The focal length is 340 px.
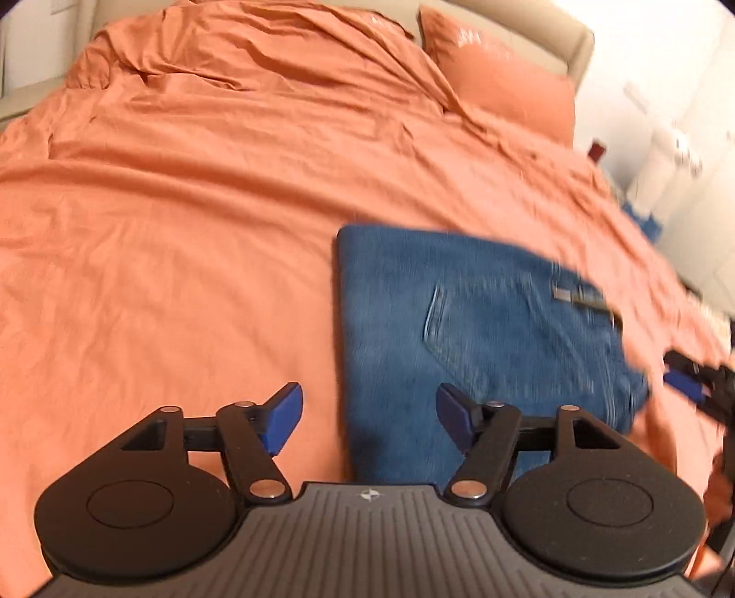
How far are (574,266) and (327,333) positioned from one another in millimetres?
429

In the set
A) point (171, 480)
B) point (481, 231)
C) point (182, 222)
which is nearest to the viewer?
point (171, 480)

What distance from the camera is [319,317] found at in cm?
28.0

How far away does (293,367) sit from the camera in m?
0.24

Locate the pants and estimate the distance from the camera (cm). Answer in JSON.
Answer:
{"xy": [483, 331], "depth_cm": 28.9}

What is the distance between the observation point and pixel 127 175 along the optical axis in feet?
0.94

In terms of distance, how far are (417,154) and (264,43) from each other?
450 millimetres

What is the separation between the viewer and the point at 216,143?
1.290 ft

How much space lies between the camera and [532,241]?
0.47m

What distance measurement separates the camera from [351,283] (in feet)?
0.97

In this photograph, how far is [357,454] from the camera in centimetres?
20.4

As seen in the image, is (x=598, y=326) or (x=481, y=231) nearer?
(x=598, y=326)

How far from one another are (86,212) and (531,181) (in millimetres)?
764

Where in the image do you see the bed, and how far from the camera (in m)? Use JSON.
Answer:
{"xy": [184, 230], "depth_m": 0.285}

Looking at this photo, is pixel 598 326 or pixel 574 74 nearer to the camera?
pixel 598 326

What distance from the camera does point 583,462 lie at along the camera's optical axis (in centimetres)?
6.0

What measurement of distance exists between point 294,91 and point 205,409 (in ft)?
2.09

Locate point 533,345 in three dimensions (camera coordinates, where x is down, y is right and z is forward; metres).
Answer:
(0.036, 0.158, 0.292)

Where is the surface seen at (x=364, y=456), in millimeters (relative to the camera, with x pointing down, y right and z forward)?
(96, -1, 204)
